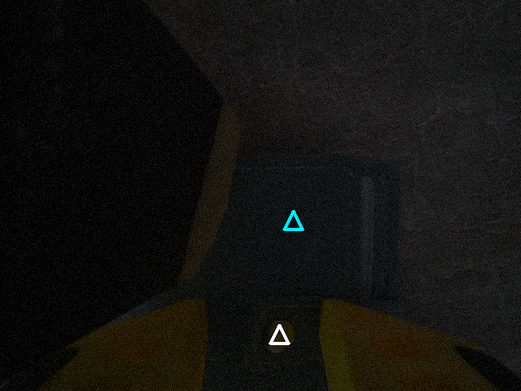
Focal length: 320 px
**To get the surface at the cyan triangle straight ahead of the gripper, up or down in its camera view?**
up

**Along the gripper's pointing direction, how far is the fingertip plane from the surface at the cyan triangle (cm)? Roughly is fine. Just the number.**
1

